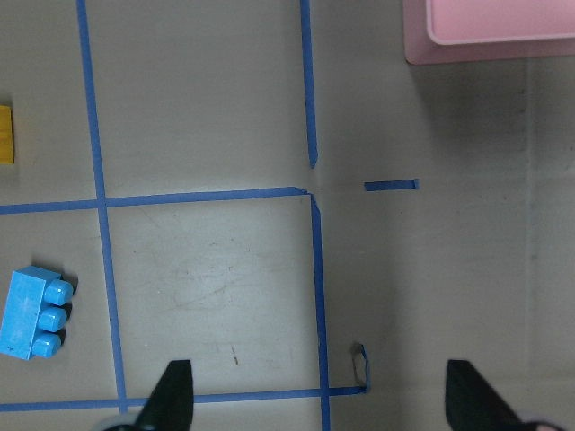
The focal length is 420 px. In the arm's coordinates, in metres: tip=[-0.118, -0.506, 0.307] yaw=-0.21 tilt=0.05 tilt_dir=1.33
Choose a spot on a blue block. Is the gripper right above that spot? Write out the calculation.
Blue block: pixel (30, 322)
Where the gripper would land: (302, 250)
Error right in the image ≈ -0.299 m
Error up in the image ≈ -0.070 m
Image right, in the arm's axes = (cos(yaw), sin(yaw)) = (cos(-0.21), sin(-0.21)) = (0.978, -0.208)
Image up, in the arm's axes = (-sin(yaw), cos(yaw)) = (0.208, 0.978)
Move = error right * image right + error up * image up = -0.299 * (0.978, -0.208) + (-0.070) * (0.208, 0.978) = (-0.307, -0.006) m
New position = tip + move = (-0.118, -0.506) + (-0.307, -0.006) = (-0.425, -0.512) m
Length of the move = sqrt((-0.307)^2 + (-0.006)^2) = 0.307 m
Lined up (within 0.02 m)? 0.307 >= 0.02, so no
